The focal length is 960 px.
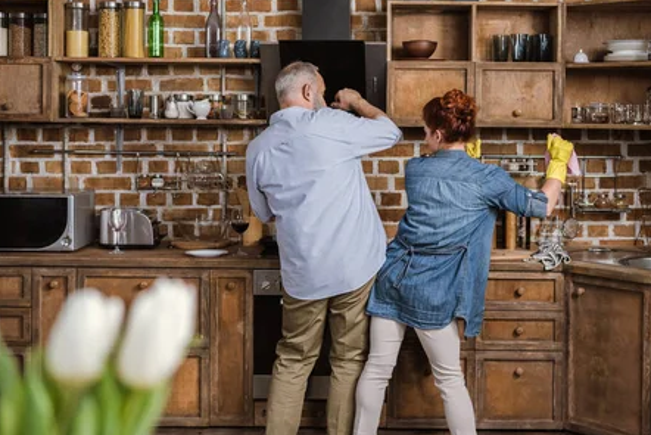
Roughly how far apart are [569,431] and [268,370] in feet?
4.64

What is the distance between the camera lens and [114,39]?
15.9 feet

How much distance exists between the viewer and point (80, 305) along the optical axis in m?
0.90

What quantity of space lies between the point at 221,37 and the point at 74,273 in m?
1.43

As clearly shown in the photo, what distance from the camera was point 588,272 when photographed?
428 cm

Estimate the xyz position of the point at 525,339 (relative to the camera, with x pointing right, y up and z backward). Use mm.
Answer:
(913, -559, -4378)

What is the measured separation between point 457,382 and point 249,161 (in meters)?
1.24

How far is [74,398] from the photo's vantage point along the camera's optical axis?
0.97 m

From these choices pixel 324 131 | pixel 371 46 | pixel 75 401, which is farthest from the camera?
pixel 371 46

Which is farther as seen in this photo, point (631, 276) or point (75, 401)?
point (631, 276)

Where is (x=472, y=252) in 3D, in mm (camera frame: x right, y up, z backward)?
(597, -144, -3898)

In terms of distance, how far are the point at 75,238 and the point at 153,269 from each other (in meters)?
0.43

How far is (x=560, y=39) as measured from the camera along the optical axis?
184 inches

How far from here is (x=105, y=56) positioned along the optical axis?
4.82m

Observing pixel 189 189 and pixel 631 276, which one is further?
pixel 189 189

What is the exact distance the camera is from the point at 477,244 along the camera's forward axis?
3.91m

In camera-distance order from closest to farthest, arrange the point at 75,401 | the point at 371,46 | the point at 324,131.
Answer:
the point at 75,401 → the point at 324,131 → the point at 371,46

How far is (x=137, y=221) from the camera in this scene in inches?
185

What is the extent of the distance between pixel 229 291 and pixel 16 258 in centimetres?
99

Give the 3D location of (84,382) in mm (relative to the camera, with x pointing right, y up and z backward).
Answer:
(-235, -161, -944)

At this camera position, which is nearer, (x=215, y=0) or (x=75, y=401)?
(x=75, y=401)

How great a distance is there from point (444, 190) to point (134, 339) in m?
2.95

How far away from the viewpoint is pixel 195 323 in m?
4.48
